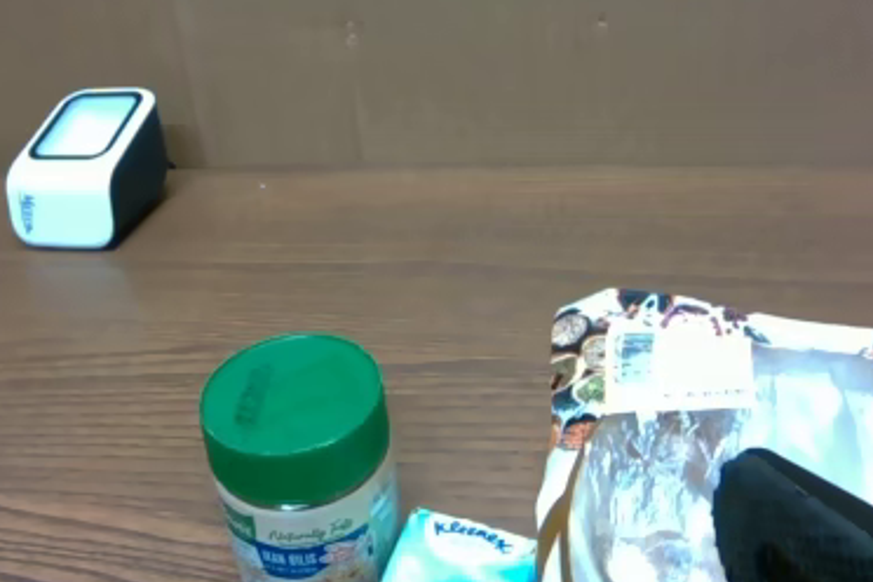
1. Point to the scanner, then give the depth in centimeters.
85,170, 55.3 centimeters
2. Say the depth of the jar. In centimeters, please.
24.6
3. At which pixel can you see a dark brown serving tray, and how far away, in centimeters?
not in this picture
